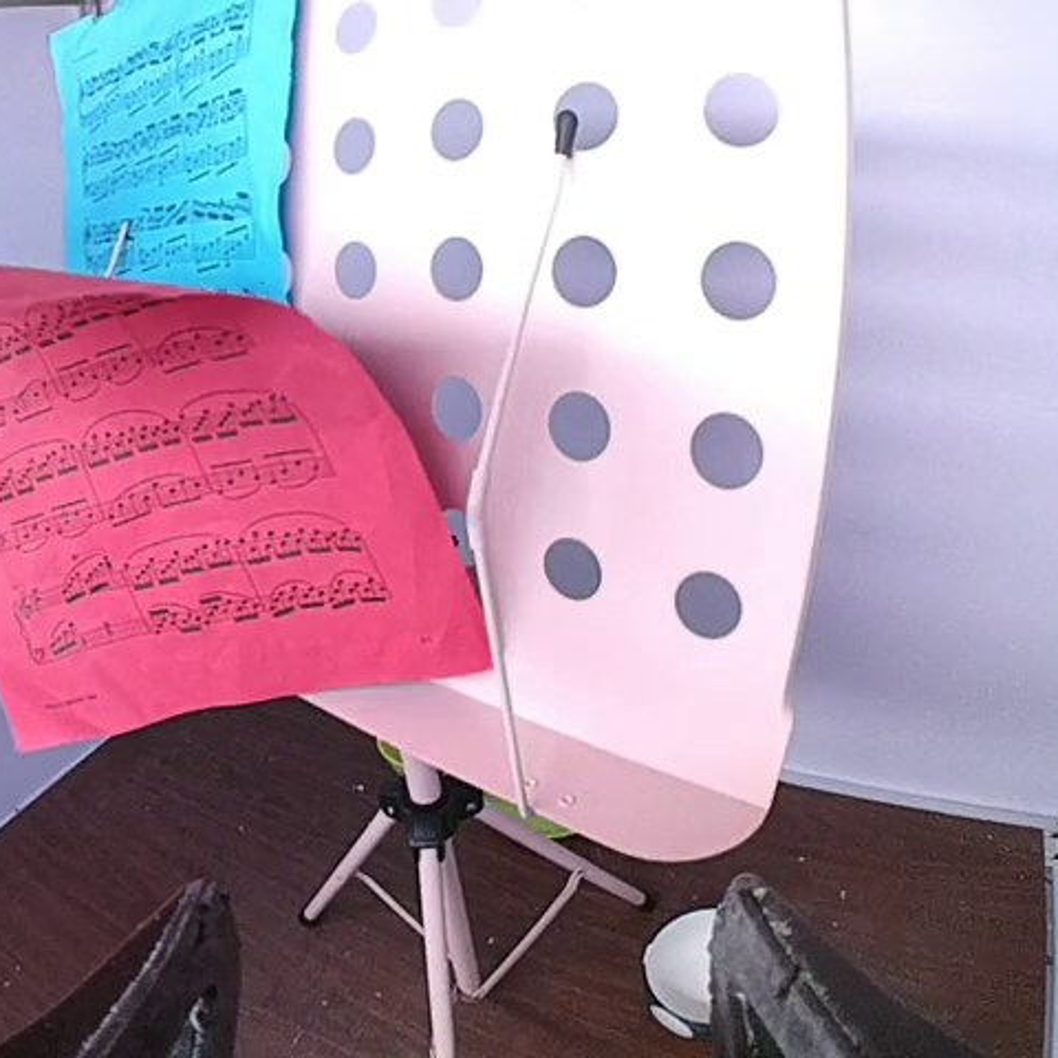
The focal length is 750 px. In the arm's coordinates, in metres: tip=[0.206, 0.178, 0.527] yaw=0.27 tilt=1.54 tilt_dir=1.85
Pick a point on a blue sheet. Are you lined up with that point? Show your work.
Blue sheet: pixel (175, 87)
Where the gripper would land if lowered straight down: below the picture
Offset right in the picture ≈ -0.105 m
Offset up in the picture ≈ 0.257 m
Picture right, in the arm's axes = (cos(yaw), sin(yaw)) = (cos(0.27), sin(0.27)) = (0.964, 0.267)
Picture up, in the arm's axes = (-sin(yaw), cos(yaw)) = (-0.267, 0.964)
Move = offset right · picture right + offset up · picture up = -0.105 · (0.964, 0.267) + 0.257 · (-0.267, 0.964) = (-0.170, 0.220) m
Target = tip + move = (0.206, 0.178) + (-0.170, 0.220) = (0.036, 0.398) m
Length of the move = √((-0.170)² + 0.220²) = 0.278 m
Lined up (within 0.02 m)? 0.278 ≥ 0.02, so no
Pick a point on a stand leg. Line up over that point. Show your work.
Stand leg: pixel (382, 825)
Where the gripper would land if lowered straight down: below the picture
Offset right in the picture ≈ -0.087 m
Offset up in the picture ≈ 0.273 m
Picture right, in the arm's axes = (cos(yaw), sin(yaw)) = (cos(0.27), sin(0.27)) = (0.964, 0.267)
Picture up, in the arm's axes = (-sin(yaw), cos(yaw)) = (-0.267, 0.964)
Move = offset right · picture right + offset up · picture up = -0.087 · (0.964, 0.267) + 0.273 · (-0.267, 0.964) = (-0.157, 0.240) m
Target = tip + move = (0.206, 0.178) + (-0.157, 0.240) = (0.049, 0.418) m
Length of the move = √((-0.157)² + 0.240²) = 0.287 m
Lined up already (within 0.02 m)? 0.287 ≥ 0.02, so no
